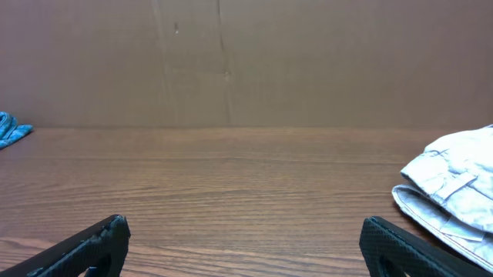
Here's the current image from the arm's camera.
> Am I, at my fingertips, closer than 40 cm to the white tag at pixel x=456, y=228?
[a] No
[b] Yes
[b]
